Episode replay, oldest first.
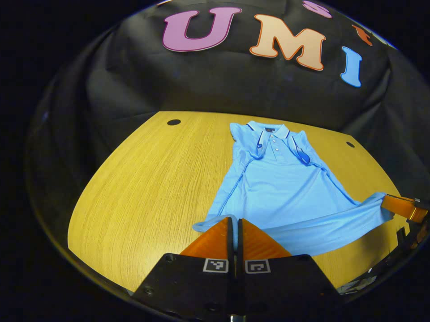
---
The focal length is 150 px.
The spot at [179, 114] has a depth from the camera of 58.5 cm.
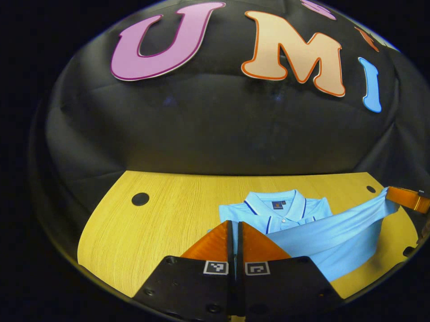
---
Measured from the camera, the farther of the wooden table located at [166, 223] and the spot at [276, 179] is the spot at [276, 179].
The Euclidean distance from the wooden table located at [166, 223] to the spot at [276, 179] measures 33.9 cm.
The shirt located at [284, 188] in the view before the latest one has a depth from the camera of 27.2 cm.
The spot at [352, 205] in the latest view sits 25.4 cm from the camera.
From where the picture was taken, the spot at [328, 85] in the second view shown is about 23.8 cm away.
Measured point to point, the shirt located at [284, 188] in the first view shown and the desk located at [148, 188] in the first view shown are 29.0 cm apart.
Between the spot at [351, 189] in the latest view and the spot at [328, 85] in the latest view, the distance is 39.8 cm.
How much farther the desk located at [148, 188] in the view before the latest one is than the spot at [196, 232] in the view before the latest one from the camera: 7.0 cm.
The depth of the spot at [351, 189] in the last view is 31.3 cm.
